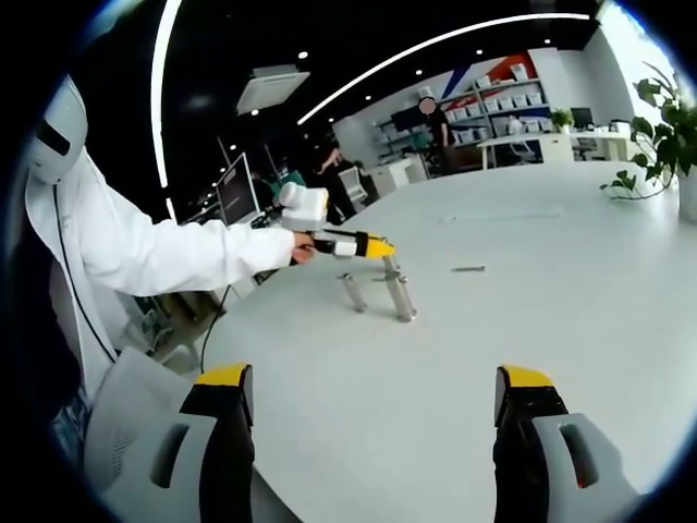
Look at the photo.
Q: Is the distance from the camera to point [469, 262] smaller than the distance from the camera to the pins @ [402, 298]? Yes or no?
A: no
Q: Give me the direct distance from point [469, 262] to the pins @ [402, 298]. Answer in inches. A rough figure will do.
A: They're about 6 inches apart.
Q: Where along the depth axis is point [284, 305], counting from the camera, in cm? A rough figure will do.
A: Point [284, 305] sits about 46 centimeters away.
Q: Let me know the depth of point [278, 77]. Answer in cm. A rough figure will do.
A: About 213 centimeters from the camera.
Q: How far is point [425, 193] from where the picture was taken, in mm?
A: 853 millimeters.
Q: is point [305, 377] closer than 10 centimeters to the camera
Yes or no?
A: no
